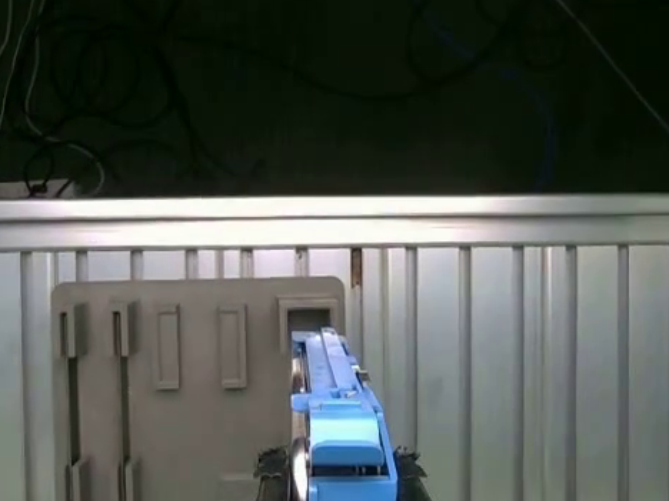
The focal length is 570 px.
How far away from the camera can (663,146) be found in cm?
132.3

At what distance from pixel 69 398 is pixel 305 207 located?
0.695ft

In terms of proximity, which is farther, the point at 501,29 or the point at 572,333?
the point at 501,29

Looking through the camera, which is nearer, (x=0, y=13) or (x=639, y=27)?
(x=0, y=13)

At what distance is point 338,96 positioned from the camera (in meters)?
1.244

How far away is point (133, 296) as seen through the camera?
38.9 centimetres

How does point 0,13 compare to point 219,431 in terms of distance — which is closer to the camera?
point 219,431

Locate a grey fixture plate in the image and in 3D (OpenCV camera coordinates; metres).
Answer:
(195, 408), at (-0.099, 0.113, 0.394)

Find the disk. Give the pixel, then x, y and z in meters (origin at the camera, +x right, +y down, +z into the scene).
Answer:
[339,408], at (0.001, 0.043, 0.153)

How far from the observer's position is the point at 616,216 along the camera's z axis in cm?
43.3

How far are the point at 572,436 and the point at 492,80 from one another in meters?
1.008

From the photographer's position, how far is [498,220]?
425 mm

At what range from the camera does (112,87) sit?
1.202 meters

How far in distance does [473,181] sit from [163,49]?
2.430ft

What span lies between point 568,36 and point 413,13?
351 mm

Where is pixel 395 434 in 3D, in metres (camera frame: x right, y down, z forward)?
(0.044, 0.136, 0.418)

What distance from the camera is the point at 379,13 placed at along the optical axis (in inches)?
49.16

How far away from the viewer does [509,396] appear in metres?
0.426

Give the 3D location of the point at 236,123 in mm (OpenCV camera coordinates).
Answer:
(-214, -277, 1224)
